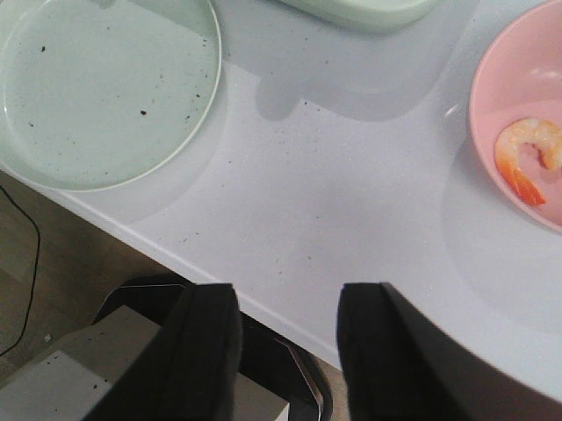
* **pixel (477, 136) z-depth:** 22.3 centimetres
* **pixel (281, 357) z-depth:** 91.5 centimetres
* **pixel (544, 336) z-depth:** 25.8 centimetres
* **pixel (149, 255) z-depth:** 29.8 centimetres
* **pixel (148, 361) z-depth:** 8.2 centimetres
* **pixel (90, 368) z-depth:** 67.8 centimetres
